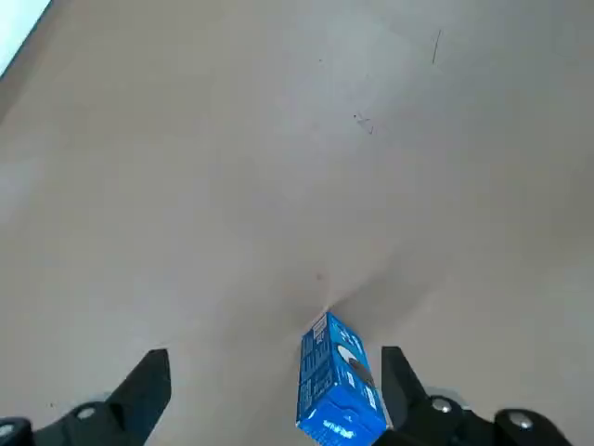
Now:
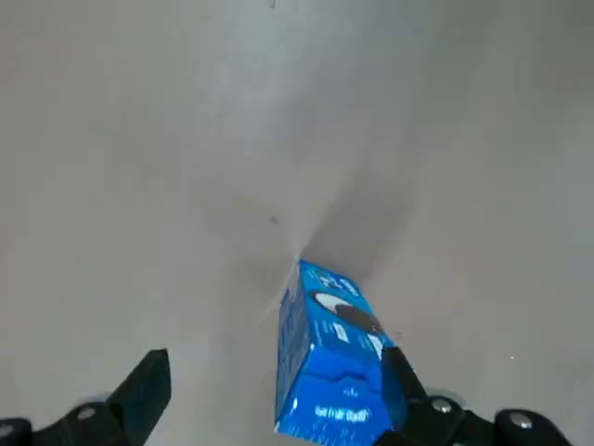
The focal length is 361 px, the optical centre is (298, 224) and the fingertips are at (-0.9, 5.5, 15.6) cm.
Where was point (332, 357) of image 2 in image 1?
[344, 394]
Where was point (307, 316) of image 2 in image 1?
[332, 360]
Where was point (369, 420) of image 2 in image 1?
[353, 438]
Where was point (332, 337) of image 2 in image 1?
[346, 381]
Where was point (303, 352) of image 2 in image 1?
[326, 384]
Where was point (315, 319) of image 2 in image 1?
[337, 364]
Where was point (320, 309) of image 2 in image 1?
[340, 358]
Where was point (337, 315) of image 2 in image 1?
[349, 366]
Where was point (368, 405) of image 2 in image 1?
[356, 430]
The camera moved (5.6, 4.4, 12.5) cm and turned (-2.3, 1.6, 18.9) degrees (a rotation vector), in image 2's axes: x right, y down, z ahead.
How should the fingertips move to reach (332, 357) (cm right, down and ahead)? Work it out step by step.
Match in image 1: (344, 394)
Lens distortion: small
With the camera's turn undone = (344, 394) rotated by (2.3, -1.6, -18.9) degrees = (382, 354)
Disparity in x = 382 - 332 = 50 px
Pixels from centre = 382 - 298 = 84 px
Depth = (focal length * move right - pixels from centre * move ahead) / disparity = (361 * 5.6 - 84 * 12.5) / 50 = (2021.6 - 1050) / 50 = 971.6 / 50 = 19.4 cm
Right of the camera = (x - centre x) * depth / focal length = (332 - 298) * 19.4 / 361 = 1.8 cm
Down from the camera = (y - centre y) * depth / focal length = (357 - 224) * 19.4 / 361 = 7.1 cm
Offset = (right, down, depth) - fingertips = (1.8, 7.1, 19.4) - (-0.9, 5.5, 15.6) = (2.7, 1.6, 3.8) cm
Between the fingers? no
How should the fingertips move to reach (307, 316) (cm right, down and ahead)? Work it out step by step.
Match in image 1: (332, 360)
Lens distortion: small
With the camera's turn undone = (332, 360) rotated by (2.3, -1.6, -18.9) degrees = (361, 327)
Disparity in x = 361 - 307 = 54 px
Pixels from centre = 361 - 298 = 63 px
Depth = (focal length * move right - pixels from centre * move ahead) / disparity = (361 * 5.6 - 63 * 12.5) / 54 = (2021.6 - 787.5) / 54 = 1234.1 / 54 = 22.9 cm
Right of the camera = (x - centre x) * depth / focal length = (307 - 298) * 22.9 / 361 = 0.6 cm
Down from the camera = (y - centre y) * depth / focal length = (316 - 224) * 22.9 / 361 = 5.8 cm
Offset = (right, down, depth) - fingertips = (0.6, 5.8, 22.9) - (-0.9, 5.5, 15.6) = (1.5, 0.3, 7.3) cm
Between the fingers? no
